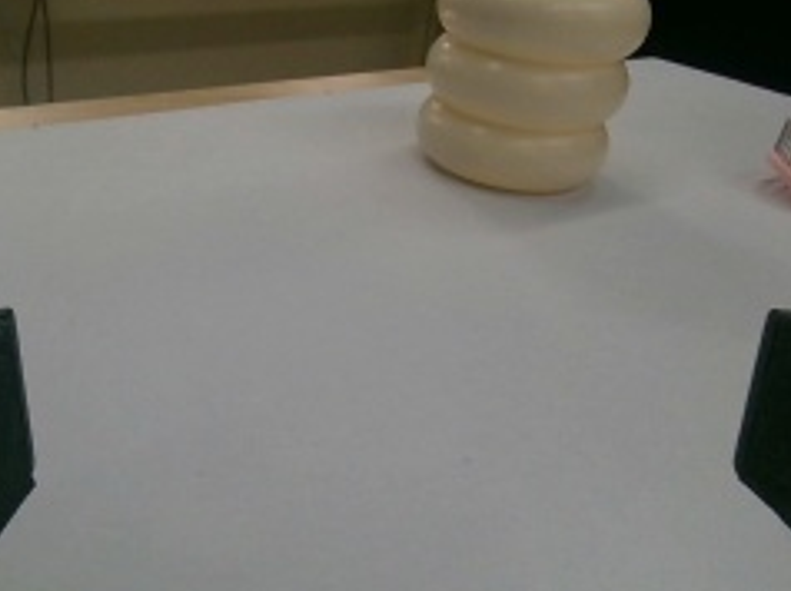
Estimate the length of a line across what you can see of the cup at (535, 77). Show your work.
True span ≈ 10.1 cm
Edges: (426, 58), (626, 94)
Span in pixels = √((626 − 426)² + (94 − 58)²) = 203 px
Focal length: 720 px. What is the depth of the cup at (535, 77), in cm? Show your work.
Depth = focal length × true span / span in pixels = 720 × 10.1 / 203 = 35.8 cm
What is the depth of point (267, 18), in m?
1.72
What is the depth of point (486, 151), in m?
0.36
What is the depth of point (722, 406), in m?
0.24
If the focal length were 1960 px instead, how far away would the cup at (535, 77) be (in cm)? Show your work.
Depth = focal length × true span / span in pixels = 1960 × 10.1 / 203 = 97.5 cm
